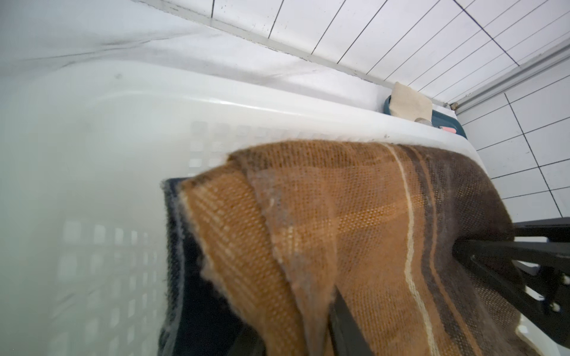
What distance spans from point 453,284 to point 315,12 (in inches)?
12.39

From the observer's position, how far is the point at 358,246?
0.10 metres

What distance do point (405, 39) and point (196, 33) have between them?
32.8cm

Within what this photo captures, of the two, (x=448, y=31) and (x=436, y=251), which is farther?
(x=448, y=31)

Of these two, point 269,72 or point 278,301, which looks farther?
point 269,72

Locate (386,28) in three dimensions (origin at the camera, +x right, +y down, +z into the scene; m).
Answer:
(0.150, -0.216, 0.310)

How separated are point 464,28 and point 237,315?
0.50 meters

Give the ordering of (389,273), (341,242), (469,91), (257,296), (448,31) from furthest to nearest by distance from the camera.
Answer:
(469,91) > (448,31) > (389,273) > (341,242) > (257,296)

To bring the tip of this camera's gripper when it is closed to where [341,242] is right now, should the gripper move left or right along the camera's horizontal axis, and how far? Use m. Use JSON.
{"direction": "right", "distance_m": 0.025}

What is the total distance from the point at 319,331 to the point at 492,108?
2.295 ft

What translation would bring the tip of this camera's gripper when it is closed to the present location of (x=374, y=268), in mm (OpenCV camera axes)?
(47, -2, 17)

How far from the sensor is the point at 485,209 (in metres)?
0.17

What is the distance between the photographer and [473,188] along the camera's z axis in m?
0.17

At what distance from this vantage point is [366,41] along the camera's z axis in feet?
1.06

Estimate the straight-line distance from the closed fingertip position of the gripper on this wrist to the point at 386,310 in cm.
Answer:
6.0

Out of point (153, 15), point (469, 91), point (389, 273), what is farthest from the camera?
point (469, 91)

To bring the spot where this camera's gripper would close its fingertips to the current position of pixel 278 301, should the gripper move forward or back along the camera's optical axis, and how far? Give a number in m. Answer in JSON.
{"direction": "back", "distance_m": 0.024}

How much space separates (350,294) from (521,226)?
0.19m

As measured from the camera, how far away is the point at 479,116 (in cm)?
52.8

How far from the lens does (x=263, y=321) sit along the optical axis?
0.07m

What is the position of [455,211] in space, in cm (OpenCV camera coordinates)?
(13.2, 2.6, 15.9)

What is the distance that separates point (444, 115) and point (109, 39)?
25.91 inches

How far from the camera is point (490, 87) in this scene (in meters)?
0.50

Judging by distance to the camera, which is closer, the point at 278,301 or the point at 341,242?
the point at 278,301

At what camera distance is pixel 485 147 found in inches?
20.53

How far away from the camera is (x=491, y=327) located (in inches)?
5.33

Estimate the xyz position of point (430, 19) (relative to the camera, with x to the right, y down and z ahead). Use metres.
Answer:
(0.218, -0.230, 0.309)
